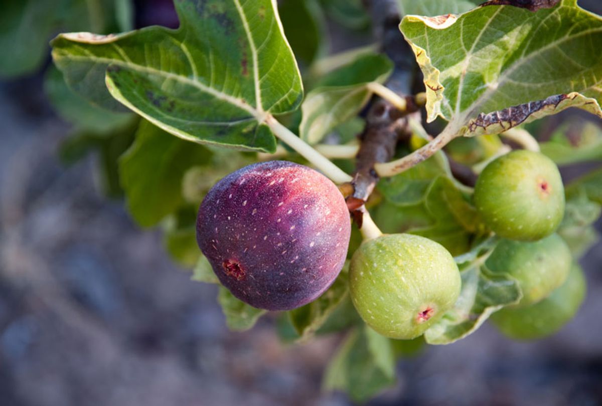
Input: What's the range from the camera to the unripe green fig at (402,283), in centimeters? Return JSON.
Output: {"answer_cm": 27.8}
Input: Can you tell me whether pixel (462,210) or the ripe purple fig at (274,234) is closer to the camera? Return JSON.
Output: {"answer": "ripe purple fig at (274,234)"}
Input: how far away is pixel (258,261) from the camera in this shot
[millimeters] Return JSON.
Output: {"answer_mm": 268}
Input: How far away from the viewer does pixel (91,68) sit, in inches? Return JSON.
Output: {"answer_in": 12.2}
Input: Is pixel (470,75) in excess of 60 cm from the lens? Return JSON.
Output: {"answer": false}
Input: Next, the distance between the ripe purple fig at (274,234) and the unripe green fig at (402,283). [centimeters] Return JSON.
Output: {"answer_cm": 4.4}
